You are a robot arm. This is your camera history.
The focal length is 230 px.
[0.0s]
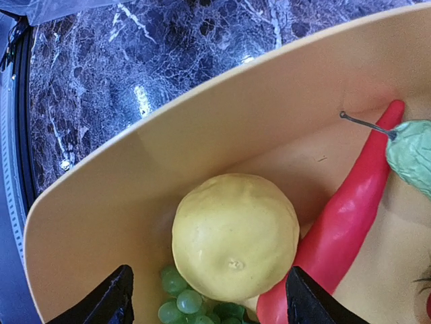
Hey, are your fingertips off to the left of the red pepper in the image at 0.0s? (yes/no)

Yes

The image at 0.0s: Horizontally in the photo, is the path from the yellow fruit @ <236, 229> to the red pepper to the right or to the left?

right

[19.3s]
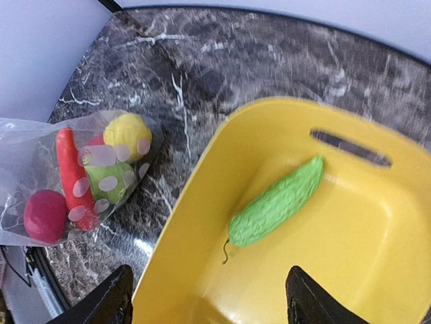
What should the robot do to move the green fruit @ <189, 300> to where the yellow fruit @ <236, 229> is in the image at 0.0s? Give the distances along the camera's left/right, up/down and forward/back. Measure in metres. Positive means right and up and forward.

(0.026, 0.065, -0.040)

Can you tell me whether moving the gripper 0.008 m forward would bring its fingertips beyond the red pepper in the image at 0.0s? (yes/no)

No

